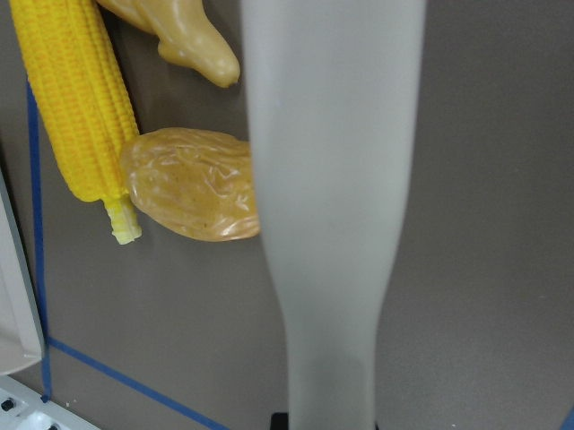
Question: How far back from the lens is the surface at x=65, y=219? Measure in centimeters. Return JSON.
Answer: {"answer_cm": 32.7}

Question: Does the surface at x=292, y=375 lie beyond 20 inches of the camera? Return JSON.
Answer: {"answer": false}

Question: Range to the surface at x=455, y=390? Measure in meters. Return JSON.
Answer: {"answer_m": 0.246}

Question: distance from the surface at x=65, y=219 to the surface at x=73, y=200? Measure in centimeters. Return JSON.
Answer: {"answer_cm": 2.2}

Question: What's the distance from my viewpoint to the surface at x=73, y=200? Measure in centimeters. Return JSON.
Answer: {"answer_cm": 31.7}

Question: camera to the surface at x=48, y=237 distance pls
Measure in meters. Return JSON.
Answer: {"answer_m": 0.342}

